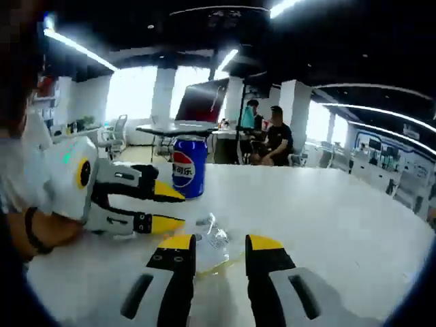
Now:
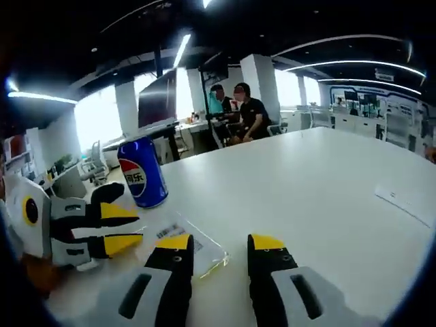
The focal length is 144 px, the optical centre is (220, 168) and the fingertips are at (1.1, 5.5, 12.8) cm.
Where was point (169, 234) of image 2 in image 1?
[205, 225]
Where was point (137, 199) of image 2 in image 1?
[179, 188]
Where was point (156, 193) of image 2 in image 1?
[196, 188]
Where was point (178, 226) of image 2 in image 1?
[210, 221]
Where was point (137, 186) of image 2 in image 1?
[184, 178]
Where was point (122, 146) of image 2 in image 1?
[180, 141]
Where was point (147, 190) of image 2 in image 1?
[191, 184]
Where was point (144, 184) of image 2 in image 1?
[190, 179]
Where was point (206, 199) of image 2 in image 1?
[231, 205]
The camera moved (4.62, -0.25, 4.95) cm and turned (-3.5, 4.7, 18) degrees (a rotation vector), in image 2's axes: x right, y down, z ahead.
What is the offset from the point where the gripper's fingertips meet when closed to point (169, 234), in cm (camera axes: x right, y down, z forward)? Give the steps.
Match in image 1: (205, 225)
Lens distortion: too large to triangulate
Depth ≈ 14.7 cm
Right of the camera ≈ -5.8 cm
Down from the camera ≈ 7.6 cm
From the fingertips = (right, down, depth) - fingertips = (-5.8, 7.6, 14.7) - (1.1, 5.5, 12.8) = (-6.9, 2.1, 1.9) cm
Is that point where the fingertips would close? no
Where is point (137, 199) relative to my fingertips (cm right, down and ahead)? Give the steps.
Match in image 1: (179, 188)
Lens distortion: too large to triangulate
Depth ≈ 19.7 cm
Right of the camera ≈ -13.0 cm
Down from the camera ≈ 4.8 cm
From the fingertips = (right, down, depth) - fingertips = (-13.0, 4.8, 19.7) - (1.1, 5.5, 12.8) = (-14.1, -0.7, 6.9) cm
Is that point where the fingertips would close? no
